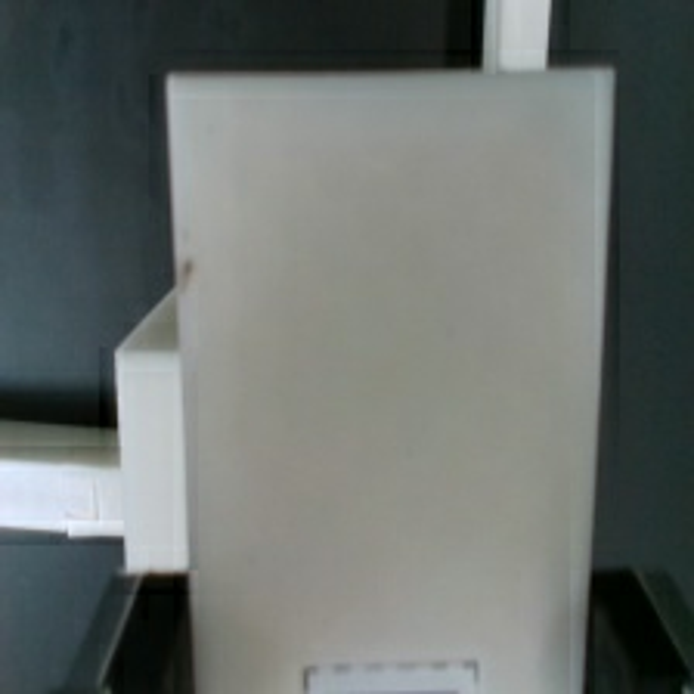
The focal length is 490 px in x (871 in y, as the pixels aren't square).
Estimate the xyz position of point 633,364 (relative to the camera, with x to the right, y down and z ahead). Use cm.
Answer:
(14.8, 0.7, 25.8)

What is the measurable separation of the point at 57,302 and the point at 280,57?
5.39 inches

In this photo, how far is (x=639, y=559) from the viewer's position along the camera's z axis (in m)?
0.273

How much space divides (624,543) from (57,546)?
0.314 m

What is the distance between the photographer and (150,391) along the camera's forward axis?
13.1cm

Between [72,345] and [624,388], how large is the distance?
291mm

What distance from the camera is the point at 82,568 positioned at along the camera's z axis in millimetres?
275

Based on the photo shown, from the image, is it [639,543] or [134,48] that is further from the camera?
[639,543]

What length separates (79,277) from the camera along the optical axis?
0.254 metres

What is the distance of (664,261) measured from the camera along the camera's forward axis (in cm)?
25.1

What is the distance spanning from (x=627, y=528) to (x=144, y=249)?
0.272m

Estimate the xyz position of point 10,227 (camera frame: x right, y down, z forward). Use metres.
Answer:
(-0.175, -0.033, 0.251)

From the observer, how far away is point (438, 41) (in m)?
0.237

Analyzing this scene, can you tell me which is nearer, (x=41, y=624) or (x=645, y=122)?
(x=645, y=122)

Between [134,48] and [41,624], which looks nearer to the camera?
[134,48]

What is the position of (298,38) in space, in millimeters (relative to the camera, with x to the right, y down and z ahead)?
(-26, -83, 238)

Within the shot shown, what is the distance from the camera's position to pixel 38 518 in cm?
24.0

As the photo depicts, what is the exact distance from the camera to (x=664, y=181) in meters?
0.246

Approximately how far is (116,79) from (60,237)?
5.5cm

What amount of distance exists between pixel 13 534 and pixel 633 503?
1.119 ft

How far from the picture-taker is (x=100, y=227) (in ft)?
0.824
